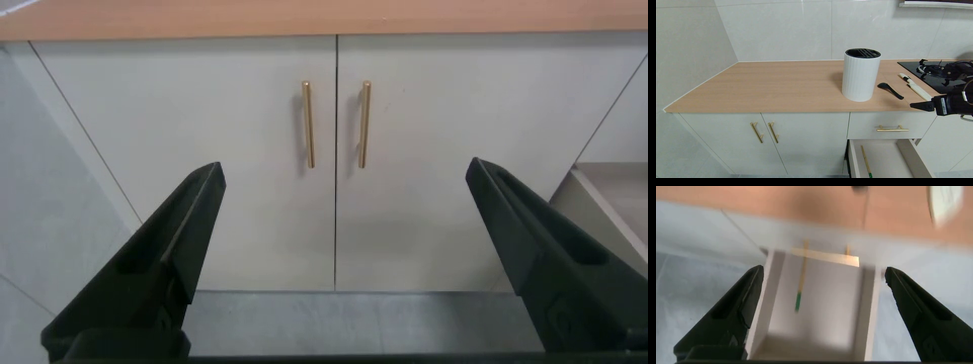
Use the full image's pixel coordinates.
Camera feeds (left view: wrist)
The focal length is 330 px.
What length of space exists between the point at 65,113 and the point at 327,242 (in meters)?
0.485

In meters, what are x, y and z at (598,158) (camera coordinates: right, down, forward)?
(0.444, -0.043, 0.515)

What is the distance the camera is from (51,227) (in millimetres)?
482

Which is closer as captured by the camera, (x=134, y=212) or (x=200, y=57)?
(x=200, y=57)

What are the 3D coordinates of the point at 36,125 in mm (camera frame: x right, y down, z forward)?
(-393, -84, 453)

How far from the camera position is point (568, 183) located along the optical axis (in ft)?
1.816

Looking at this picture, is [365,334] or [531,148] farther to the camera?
[365,334]

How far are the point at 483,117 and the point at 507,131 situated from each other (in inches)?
1.93

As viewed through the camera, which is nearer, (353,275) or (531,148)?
(531,148)

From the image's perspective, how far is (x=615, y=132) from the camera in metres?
0.476

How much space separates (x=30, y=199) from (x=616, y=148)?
2.828 feet

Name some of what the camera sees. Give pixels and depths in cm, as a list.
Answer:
- cabinet doors (253, 182): 55.4 cm

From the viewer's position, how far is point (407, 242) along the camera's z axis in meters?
0.671

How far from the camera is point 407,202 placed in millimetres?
584

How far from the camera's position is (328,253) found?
70.1 centimetres

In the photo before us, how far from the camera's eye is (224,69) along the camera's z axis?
1.355 ft

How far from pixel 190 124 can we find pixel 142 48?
11.4 cm

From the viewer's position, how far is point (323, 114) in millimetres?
458
